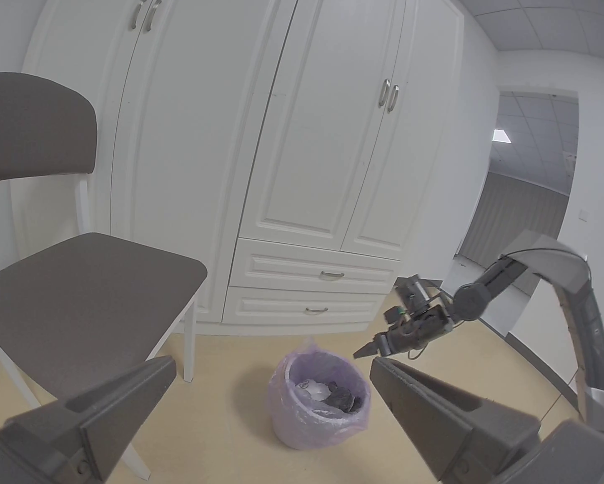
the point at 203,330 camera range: 0.758 meters
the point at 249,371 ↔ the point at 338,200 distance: 0.694 meters
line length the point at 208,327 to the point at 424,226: 1.836 meters
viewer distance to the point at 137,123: 0.433 meters
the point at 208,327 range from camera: 0.761 meters
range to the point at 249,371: 0.694 meters
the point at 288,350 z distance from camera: 0.860 meters
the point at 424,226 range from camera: 1.796 meters
